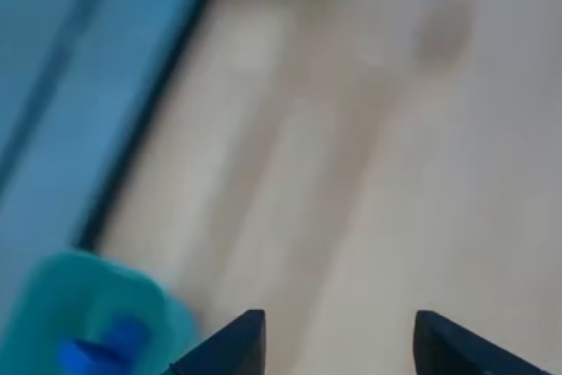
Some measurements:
**Tool tip moves 20 inches along its heading. Still short of the teal bin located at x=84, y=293 afterwards? Yes or no?**
no

**The teal bin, left or right of the fingertips, and how much? Reply in plain English.**
From here, 8.2 inches to the left.

